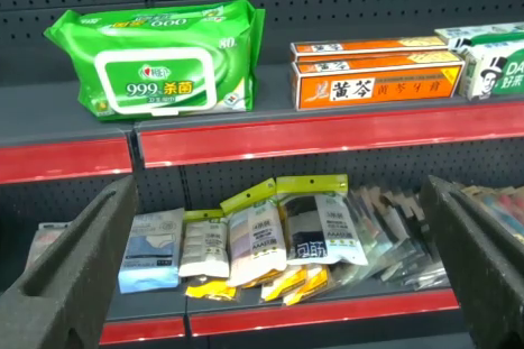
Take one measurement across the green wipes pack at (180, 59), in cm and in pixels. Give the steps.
True span: about 18.4 cm
Endpoints: (74, 66), (257, 55)
Span in the image = sqrt((257 - 74)^2 + (66 - 55)^2) = 183 px
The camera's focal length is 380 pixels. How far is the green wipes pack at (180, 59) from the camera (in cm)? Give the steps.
Depth = focal length * true span / span in the image = 380 * 18.4 / 183 = 38.2 cm
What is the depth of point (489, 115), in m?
0.440
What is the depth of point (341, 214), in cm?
75.3
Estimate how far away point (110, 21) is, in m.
0.379
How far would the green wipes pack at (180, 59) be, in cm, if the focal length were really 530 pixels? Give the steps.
Depth = focal length * true span / span in the image = 530 * 18.4 / 183 = 53.3 cm
